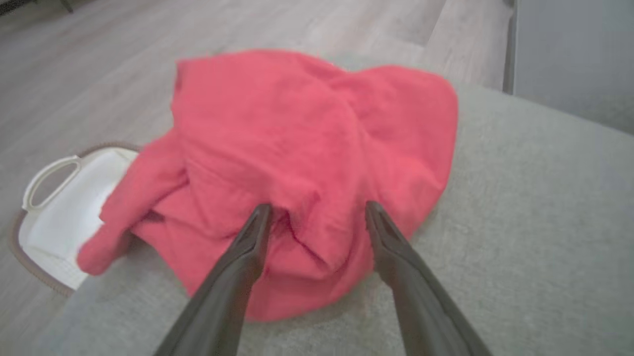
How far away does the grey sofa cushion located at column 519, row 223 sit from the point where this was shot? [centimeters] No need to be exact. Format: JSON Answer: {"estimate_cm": 12}
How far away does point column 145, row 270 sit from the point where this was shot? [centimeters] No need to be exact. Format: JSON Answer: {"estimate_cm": 12}
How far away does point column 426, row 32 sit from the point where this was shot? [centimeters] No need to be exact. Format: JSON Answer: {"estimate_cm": 87}
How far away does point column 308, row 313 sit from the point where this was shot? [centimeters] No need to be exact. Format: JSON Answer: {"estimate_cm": 10}
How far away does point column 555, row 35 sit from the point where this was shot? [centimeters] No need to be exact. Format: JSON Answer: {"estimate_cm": 47}
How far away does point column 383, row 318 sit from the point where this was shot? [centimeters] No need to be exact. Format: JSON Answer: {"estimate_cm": 10}
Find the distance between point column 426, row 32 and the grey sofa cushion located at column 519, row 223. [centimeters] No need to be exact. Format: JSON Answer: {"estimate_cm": 100}
